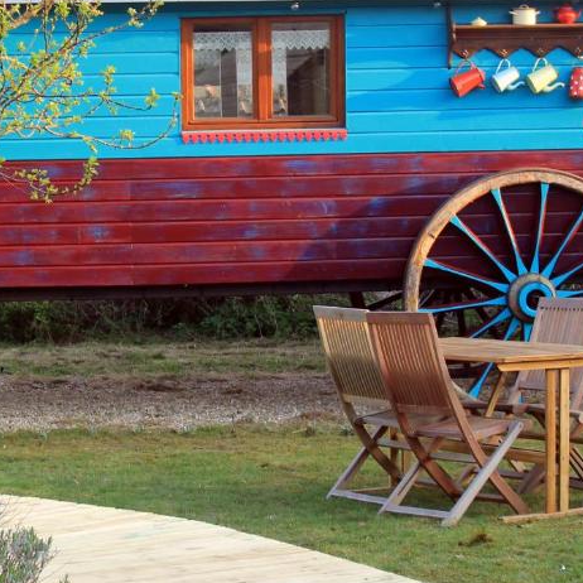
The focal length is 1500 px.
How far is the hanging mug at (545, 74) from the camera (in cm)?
1018.0
